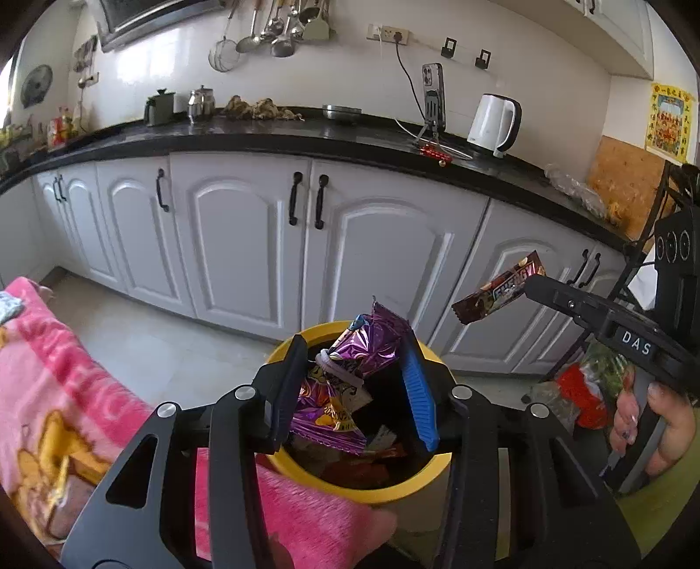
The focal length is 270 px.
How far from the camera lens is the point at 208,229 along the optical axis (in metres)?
0.641

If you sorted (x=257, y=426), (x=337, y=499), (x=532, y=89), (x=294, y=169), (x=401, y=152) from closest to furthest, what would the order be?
(x=257, y=426), (x=337, y=499), (x=401, y=152), (x=294, y=169), (x=532, y=89)

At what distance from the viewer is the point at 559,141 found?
0.809 m

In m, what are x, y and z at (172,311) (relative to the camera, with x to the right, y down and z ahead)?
(-0.690, 0.129, 0.878)

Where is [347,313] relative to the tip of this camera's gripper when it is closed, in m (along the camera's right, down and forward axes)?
(-0.006, 0.062, 0.623)

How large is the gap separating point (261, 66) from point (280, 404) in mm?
1208

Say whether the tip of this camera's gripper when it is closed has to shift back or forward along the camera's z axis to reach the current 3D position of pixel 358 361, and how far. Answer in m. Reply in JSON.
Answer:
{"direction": "back", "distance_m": 0.023}

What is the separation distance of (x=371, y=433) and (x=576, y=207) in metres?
0.777

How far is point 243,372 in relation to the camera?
844mm

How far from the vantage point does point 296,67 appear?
0.807m

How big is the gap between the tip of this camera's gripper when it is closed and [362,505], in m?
0.181

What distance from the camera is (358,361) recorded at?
4.25 inches

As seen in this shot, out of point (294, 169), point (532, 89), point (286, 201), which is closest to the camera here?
point (294, 169)

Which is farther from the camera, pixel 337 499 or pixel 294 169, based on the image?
pixel 294 169

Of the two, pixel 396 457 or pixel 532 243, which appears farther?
pixel 532 243

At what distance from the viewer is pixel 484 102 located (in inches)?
27.50

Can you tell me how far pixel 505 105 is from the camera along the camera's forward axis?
64.0cm

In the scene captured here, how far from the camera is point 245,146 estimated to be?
495 mm

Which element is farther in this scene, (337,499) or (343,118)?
(343,118)

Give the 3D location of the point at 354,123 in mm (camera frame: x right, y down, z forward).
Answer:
(15, -546, 841)

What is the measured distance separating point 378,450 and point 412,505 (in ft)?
1.153

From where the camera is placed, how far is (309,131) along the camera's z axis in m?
0.546

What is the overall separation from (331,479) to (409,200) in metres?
0.559

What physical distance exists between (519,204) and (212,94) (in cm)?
103.4

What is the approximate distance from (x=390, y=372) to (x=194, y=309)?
0.768 metres

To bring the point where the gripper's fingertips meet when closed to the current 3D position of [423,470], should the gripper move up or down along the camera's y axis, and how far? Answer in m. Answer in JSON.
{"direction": "down", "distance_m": 0.185}

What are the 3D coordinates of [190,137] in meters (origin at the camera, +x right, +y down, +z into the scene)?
(-0.368, -0.327, 0.481)
